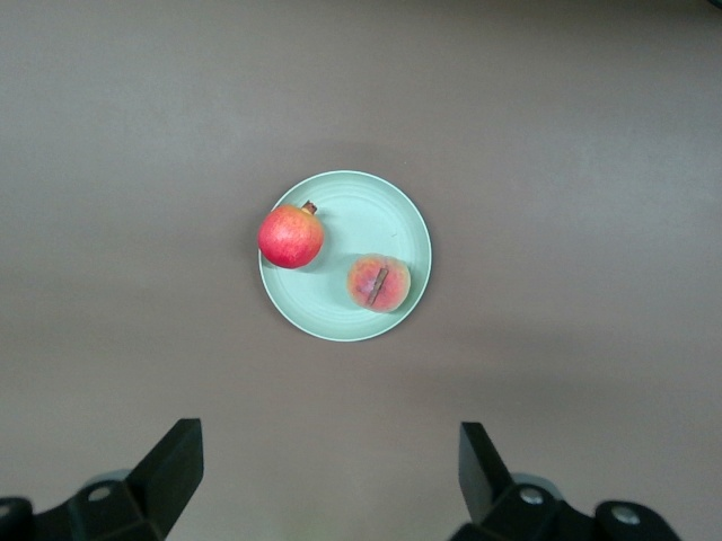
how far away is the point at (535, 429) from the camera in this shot 0.636 meters
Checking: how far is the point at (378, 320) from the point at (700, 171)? 0.479 meters
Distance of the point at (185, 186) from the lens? 0.584 meters
